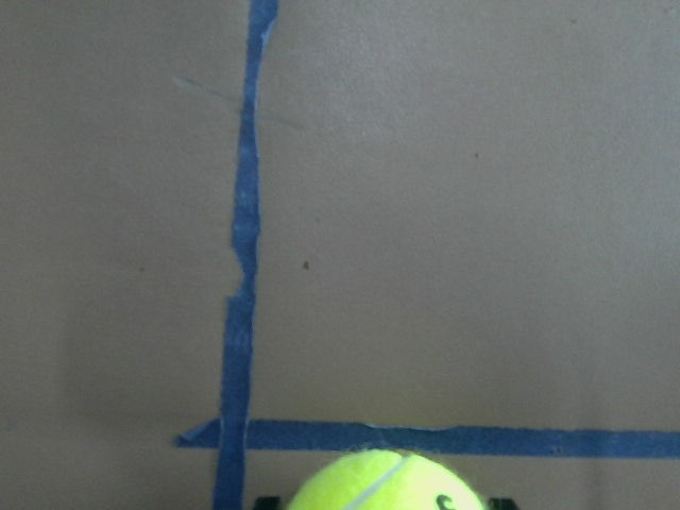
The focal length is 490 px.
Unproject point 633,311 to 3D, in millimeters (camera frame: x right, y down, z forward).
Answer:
(108, 22, 182)

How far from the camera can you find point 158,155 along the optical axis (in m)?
0.171

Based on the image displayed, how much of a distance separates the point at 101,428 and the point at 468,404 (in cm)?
12.5

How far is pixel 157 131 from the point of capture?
0.171 metres

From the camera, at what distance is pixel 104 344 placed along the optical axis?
164 millimetres

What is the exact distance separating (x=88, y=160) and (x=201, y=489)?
11.7 centimetres

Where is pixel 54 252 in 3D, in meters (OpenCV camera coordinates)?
(-0.096, 0.000, 0.165)

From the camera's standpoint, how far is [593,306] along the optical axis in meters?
0.181

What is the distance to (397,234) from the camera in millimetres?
176

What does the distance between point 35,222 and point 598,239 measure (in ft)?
0.655

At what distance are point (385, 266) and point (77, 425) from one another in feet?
0.380

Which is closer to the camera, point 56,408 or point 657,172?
point 56,408

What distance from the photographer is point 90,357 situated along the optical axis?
164 mm

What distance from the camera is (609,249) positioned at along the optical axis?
0.183m

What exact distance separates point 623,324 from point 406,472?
0.103 metres

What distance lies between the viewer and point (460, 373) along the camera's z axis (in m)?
0.174

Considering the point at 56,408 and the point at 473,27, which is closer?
the point at 56,408

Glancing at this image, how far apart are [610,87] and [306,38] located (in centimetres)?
11.7

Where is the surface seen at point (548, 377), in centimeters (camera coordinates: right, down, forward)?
(7.5, 4.5, 17.7)

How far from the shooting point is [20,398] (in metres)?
0.161
